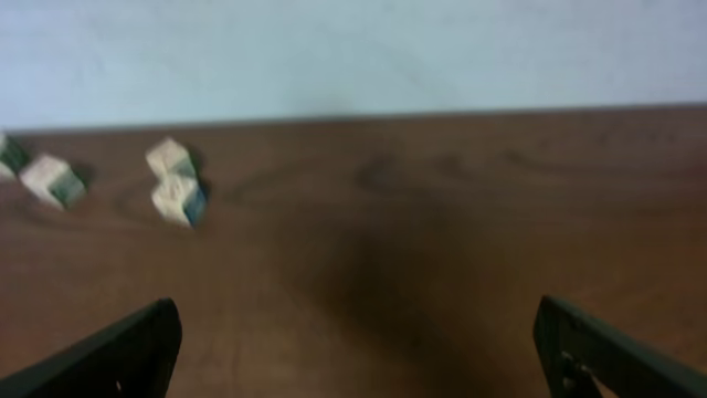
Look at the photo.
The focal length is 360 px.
Do I correct left or right to get aligned with the block at pixel <48, 177>?
Left
How far into the scene is the block at pixel <48, 177>, counting from the camera?
32.8 cm
